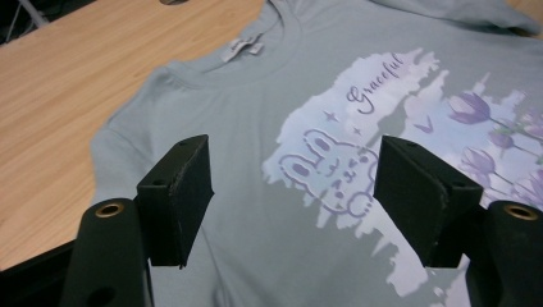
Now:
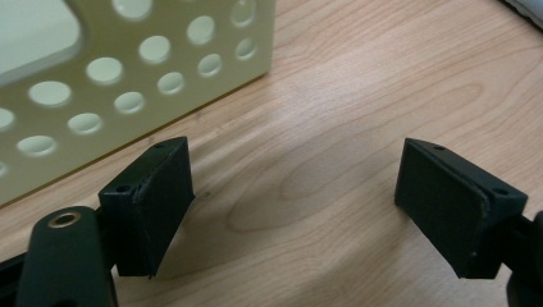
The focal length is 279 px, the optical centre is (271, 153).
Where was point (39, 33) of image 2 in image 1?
out of view
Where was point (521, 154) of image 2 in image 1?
out of view
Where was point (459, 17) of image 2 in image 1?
out of view
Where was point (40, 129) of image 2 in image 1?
out of view
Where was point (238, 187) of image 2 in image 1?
moved
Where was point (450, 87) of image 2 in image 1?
out of view
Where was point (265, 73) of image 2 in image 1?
out of view
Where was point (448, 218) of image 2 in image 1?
on the gripper
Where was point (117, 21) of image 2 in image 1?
out of view
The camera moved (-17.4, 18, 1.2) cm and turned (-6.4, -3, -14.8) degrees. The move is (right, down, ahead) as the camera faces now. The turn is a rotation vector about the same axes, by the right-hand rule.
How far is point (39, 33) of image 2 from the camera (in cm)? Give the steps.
In image 1: out of view, so can't triangulate
Depth ≈ 13.7 cm
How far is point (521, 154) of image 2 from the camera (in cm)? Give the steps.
In image 1: out of view, so can't triangulate
Depth ≈ 10.8 cm
